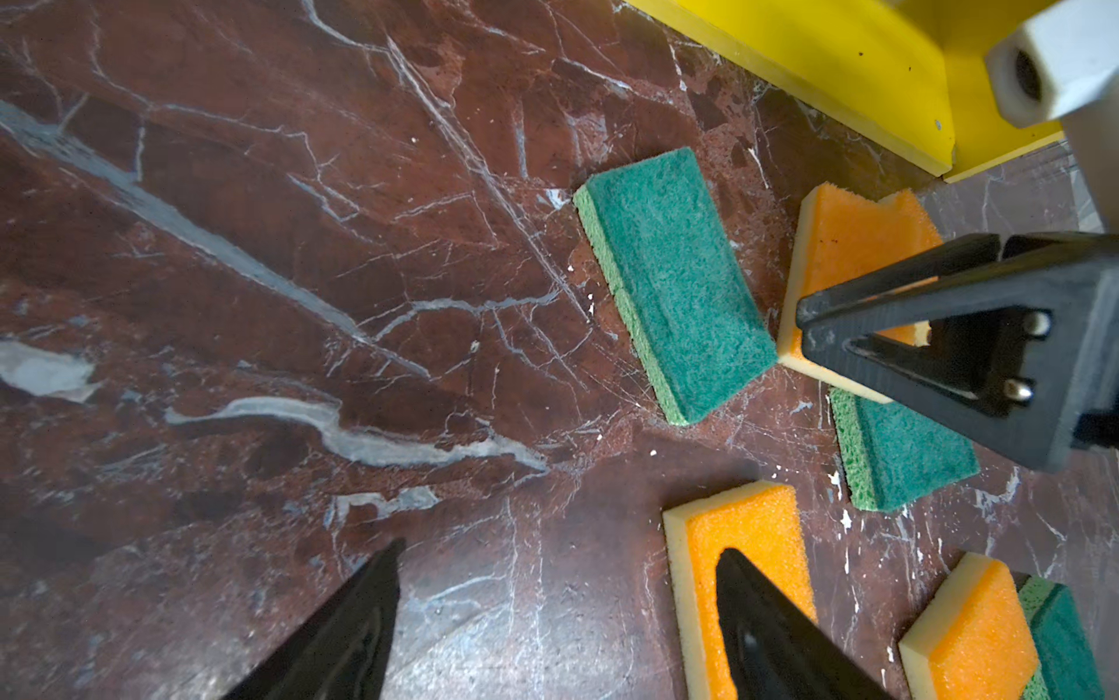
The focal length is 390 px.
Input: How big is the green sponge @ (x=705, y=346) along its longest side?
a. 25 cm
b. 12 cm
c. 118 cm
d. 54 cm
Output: b
